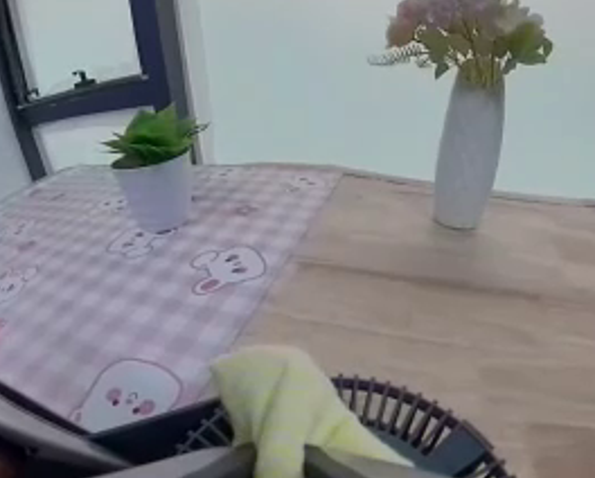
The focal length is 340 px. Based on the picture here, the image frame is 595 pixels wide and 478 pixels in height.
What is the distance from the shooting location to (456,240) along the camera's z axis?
0.402 metres

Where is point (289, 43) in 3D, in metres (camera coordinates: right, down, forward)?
(-0.019, -0.566, 0.934)

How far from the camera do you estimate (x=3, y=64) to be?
116.6 cm

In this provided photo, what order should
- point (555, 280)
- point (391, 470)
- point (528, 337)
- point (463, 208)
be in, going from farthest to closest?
point (463, 208), point (555, 280), point (528, 337), point (391, 470)

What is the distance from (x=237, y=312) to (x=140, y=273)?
14.2cm

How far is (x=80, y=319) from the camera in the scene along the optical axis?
301 millimetres

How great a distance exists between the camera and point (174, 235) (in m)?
0.442

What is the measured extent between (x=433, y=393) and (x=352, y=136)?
898 mm

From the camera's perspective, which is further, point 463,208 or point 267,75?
point 267,75

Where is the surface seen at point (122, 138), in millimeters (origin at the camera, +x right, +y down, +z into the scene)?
(-220, -132, 401)

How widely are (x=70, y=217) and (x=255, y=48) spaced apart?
2.439ft

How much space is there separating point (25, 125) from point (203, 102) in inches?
37.89

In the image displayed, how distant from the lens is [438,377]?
23.1 centimetres

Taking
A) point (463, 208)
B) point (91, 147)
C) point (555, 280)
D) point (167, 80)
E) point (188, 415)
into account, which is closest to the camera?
point (188, 415)

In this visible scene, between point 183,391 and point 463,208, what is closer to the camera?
point 183,391

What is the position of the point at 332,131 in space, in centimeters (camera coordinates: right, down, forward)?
(10.7, -32.6, 102.6)

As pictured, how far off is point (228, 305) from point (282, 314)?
0.054 metres

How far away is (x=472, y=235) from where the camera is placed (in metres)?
0.411

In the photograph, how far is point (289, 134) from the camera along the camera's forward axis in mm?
1077

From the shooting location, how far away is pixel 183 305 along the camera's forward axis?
31.4cm

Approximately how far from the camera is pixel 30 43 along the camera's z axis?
1.166 meters

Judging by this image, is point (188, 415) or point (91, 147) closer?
point (188, 415)

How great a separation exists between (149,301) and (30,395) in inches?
5.64
